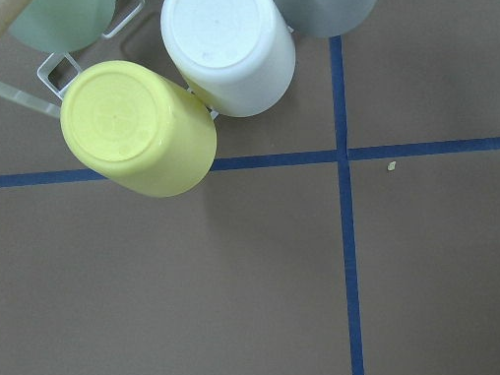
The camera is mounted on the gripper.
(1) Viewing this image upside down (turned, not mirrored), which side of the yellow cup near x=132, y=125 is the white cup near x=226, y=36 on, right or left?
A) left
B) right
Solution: A
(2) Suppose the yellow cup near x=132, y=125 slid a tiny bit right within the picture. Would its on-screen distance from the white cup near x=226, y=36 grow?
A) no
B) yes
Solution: A
